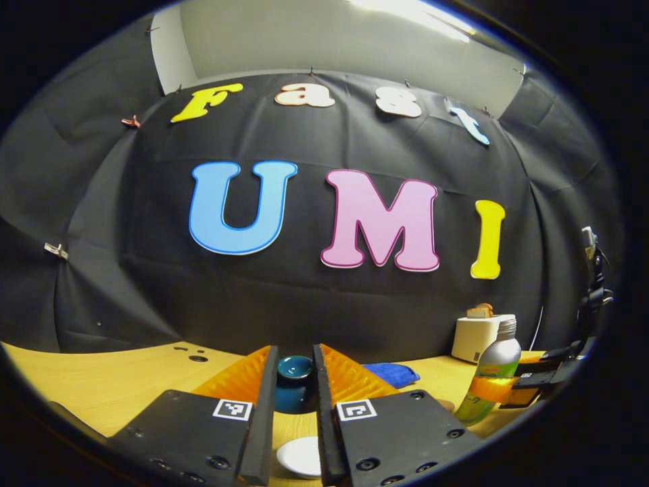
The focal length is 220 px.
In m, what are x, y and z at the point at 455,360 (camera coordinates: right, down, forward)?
(0.447, 0.415, 0.511)

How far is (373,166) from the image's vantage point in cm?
63.8

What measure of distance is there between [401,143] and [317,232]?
490mm

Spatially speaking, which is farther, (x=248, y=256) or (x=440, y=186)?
(x=440, y=186)

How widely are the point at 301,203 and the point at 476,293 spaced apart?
0.651 meters

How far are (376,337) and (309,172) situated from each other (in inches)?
22.89

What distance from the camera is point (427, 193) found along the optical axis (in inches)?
24.43

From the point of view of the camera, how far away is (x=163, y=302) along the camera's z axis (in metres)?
0.514

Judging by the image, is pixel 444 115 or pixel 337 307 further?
pixel 444 115

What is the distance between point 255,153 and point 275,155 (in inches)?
2.70

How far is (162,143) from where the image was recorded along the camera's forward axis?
60.0cm

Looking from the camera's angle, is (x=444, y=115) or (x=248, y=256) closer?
(x=248, y=256)

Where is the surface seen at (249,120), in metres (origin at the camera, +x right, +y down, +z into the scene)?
(-0.263, -0.530, 0.657)

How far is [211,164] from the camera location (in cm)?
59.9

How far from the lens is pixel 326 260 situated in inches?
22.14

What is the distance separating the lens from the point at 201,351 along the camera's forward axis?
50.5cm

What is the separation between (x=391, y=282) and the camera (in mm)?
567
